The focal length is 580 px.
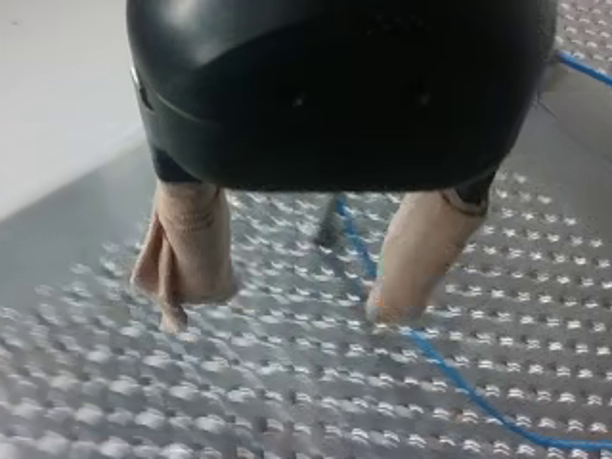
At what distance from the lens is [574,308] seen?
13.44 inches

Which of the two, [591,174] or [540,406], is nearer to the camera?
[540,406]

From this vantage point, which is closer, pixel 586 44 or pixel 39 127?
pixel 39 127

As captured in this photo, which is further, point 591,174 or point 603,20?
point 603,20

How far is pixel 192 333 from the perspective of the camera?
0.294 m

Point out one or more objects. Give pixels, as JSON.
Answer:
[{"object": "cable", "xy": [438, 360]}]

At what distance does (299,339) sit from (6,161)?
0.638ft

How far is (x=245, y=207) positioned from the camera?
338 mm

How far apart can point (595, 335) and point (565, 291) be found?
29 mm

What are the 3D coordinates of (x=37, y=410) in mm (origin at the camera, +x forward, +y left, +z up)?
(262, 125, -84)

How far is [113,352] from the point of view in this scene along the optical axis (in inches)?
11.10

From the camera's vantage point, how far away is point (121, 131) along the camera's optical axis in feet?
1.153

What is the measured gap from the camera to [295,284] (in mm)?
319

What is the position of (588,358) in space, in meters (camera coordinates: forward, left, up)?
(0.326, -0.154, -0.071)

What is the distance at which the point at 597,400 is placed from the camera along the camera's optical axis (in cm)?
31.4

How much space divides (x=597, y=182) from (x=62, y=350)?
0.345 meters

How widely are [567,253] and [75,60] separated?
0.331 metres

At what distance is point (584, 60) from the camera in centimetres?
46.0
